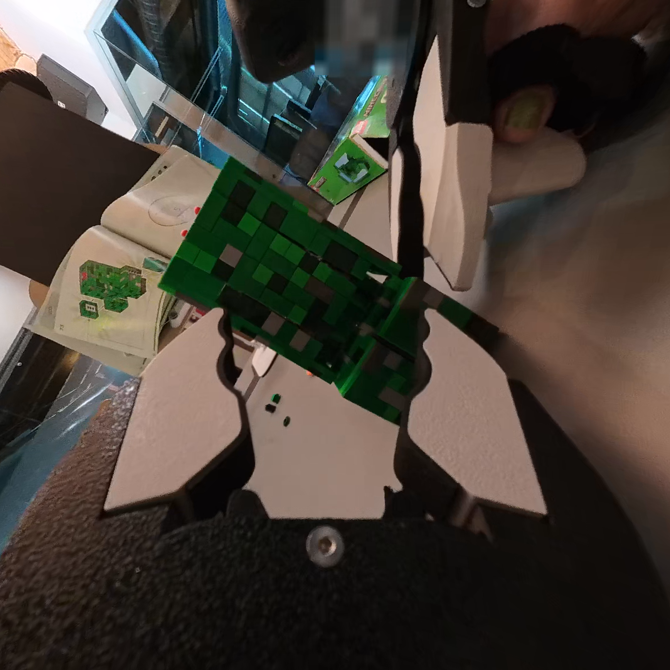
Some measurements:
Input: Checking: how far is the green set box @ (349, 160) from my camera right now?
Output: 48.6cm
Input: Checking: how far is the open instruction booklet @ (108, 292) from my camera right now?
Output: 43.6cm
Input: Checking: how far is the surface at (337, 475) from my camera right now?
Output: 21.0cm
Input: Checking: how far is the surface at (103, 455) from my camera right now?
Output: 6.5cm
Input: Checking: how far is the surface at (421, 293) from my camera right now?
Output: 14.5cm
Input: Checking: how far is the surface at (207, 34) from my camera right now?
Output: 432.6cm
